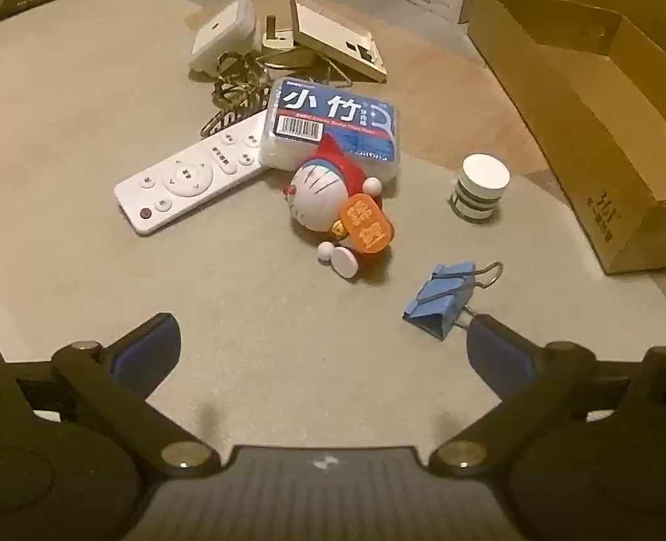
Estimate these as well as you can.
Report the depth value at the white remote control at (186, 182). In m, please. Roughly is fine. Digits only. 0.27
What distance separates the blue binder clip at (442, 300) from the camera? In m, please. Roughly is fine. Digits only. 0.23
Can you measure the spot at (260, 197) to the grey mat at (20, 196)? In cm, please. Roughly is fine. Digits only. 16
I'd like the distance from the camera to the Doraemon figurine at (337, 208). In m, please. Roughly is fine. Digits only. 0.24
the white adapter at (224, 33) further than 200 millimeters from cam Yes
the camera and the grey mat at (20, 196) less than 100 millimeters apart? No
